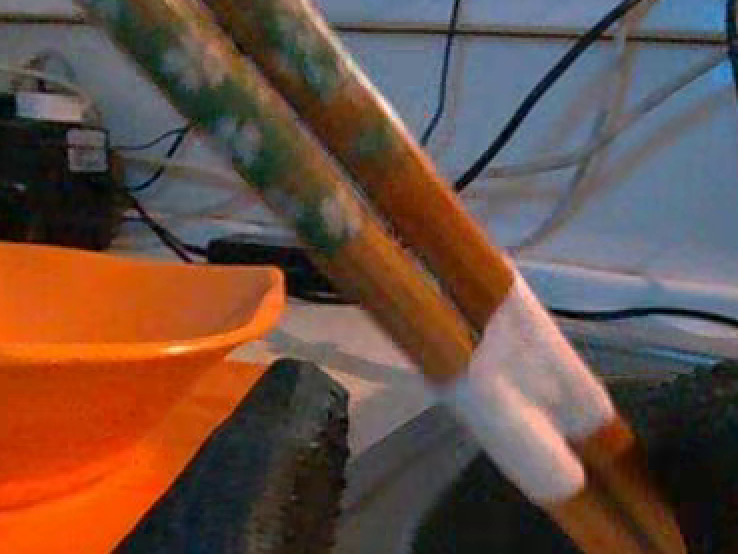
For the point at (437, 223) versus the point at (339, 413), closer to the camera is the point at (437, 223).
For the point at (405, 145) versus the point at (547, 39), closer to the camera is the point at (405, 145).
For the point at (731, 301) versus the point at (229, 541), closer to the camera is the point at (229, 541).
